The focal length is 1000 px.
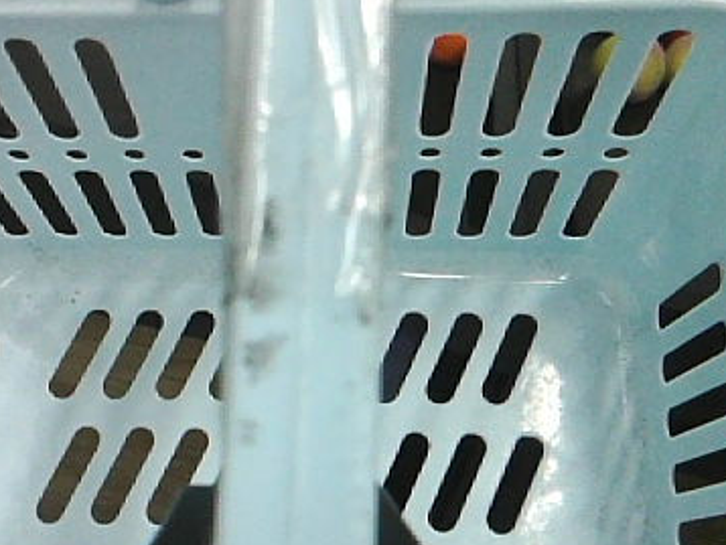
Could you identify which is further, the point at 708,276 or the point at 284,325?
the point at 708,276

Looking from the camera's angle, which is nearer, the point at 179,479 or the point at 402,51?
the point at 402,51

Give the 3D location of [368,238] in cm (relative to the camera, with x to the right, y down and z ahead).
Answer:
(0.0, -0.3, 9.0)

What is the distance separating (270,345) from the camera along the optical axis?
8.6 centimetres

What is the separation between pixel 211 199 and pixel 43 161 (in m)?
0.055

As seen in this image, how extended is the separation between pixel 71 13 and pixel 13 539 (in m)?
0.177

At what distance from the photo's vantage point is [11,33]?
0.741ft

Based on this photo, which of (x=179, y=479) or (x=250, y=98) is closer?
(x=250, y=98)

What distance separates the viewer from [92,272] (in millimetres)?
339

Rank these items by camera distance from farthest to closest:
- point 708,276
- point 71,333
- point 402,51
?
point 71,333 → point 708,276 → point 402,51

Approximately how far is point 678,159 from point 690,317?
52mm

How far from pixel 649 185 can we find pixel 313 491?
0.225m

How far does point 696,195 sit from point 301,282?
0.690 ft

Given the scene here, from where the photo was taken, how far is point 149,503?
31.8 centimetres

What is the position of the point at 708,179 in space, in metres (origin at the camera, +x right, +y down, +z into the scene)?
(0.088, -0.024, 0.267)

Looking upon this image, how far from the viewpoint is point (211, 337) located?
33.9 cm

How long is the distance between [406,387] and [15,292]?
0.449 feet

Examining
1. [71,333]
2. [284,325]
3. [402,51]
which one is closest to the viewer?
[284,325]

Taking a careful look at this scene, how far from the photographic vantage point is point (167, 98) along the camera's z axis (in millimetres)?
248

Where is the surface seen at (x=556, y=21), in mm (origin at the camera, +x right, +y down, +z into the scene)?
(42, -55, 225)

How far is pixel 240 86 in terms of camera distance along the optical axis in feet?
0.302

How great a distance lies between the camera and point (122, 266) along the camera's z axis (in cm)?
33.9

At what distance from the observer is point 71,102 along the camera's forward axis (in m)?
0.255
